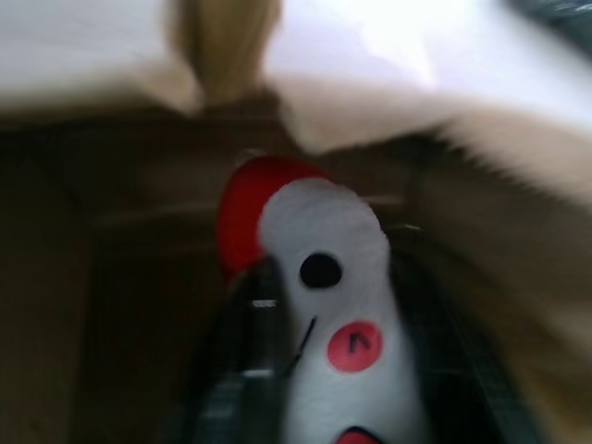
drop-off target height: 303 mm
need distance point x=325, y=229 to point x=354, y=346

0.03 metres

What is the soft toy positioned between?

The dark gripper fingers

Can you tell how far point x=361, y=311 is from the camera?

0.08 metres

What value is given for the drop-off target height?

303 mm

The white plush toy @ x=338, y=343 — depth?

0.08 metres

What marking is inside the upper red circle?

A small black angled mark

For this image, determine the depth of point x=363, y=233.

0.09 metres

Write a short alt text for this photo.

A blurry, dimly lit view of a white and red soft figure held near a gripper.

